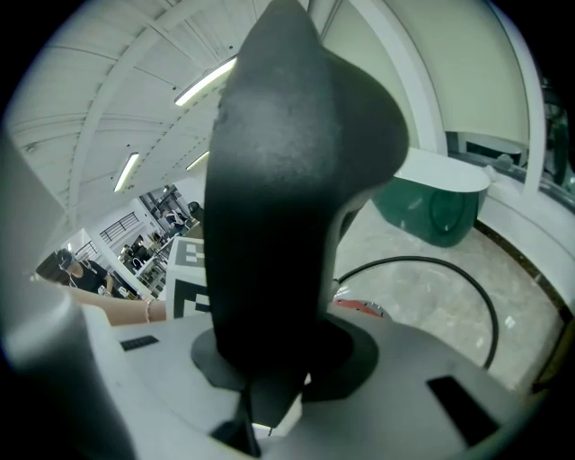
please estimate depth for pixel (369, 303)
The camera is 45.5 centimeters from pixel (369, 303).
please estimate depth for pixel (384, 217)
The camera is 118.1 centimeters from pixel (384, 217).
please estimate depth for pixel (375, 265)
The camera is 93.6 centimeters from pixel (375, 265).
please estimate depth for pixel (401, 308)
The camera is 61.0 centimeters from pixel (401, 308).
